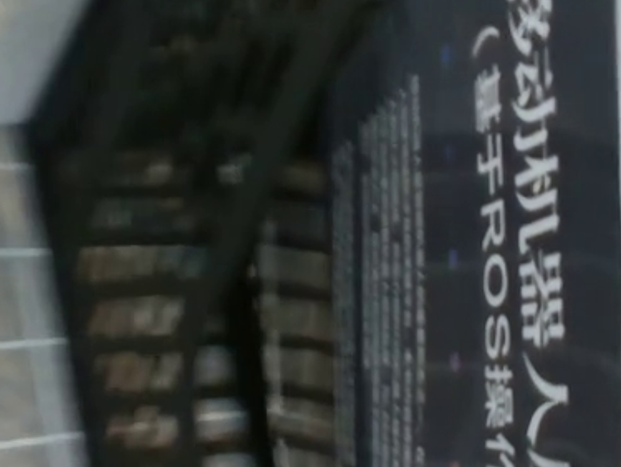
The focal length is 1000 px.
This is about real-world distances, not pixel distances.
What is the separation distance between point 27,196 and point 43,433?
11.2 centimetres

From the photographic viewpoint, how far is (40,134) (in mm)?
445

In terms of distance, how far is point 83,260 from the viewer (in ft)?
1.336

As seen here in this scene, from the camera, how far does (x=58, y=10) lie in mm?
406

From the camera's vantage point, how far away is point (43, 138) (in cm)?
44.1

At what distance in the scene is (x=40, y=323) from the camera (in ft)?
1.404

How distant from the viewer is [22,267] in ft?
1.429

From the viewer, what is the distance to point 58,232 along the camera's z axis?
1.415 feet

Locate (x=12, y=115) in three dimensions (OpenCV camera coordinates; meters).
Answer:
(-0.137, -0.055, 0.457)

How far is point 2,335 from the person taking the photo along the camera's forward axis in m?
0.417

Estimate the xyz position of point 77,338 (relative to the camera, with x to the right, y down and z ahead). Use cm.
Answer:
(-9.8, 4.4, 41.1)

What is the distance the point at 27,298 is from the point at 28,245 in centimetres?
2.6

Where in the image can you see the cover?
(489, 293)
